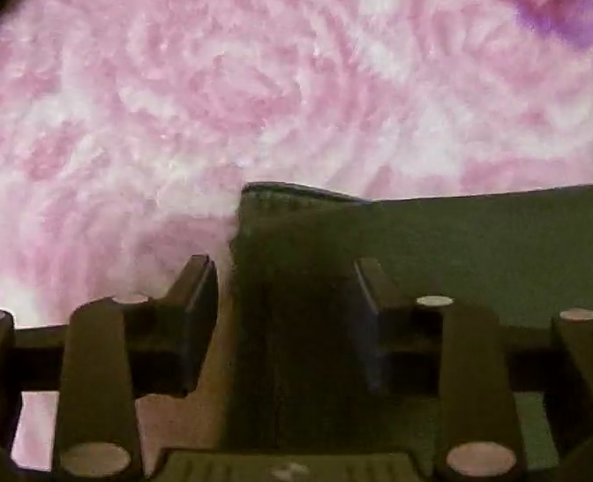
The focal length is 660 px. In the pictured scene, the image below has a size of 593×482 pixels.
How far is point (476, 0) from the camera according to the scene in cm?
30.1

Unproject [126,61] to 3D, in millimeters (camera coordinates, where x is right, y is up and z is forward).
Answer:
(-71, 73, 259)

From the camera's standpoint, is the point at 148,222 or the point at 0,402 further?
the point at 148,222

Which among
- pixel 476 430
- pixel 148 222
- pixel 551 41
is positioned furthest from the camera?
pixel 551 41

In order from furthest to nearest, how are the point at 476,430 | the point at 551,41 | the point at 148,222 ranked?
the point at 551,41, the point at 148,222, the point at 476,430

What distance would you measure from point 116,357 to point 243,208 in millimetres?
162

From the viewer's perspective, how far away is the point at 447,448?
2.73 inches

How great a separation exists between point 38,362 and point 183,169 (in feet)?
0.544

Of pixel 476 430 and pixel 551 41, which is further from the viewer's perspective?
pixel 551 41

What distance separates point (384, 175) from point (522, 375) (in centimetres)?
18.1

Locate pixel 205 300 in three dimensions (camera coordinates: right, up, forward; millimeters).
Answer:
(-17, -12, 125)

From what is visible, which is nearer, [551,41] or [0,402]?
[0,402]

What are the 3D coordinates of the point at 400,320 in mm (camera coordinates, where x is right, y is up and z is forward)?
(18, -14, 112)

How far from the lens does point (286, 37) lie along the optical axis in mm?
275

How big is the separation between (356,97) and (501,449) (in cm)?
22.4

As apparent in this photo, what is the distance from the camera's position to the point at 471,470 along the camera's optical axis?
0.066 meters

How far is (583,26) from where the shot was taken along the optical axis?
0.313 meters

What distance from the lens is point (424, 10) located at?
0.293m

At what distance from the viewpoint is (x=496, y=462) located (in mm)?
67

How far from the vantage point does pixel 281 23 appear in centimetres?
27.6

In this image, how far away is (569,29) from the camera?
0.310 metres

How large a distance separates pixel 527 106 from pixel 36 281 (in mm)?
230

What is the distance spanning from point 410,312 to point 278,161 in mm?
160
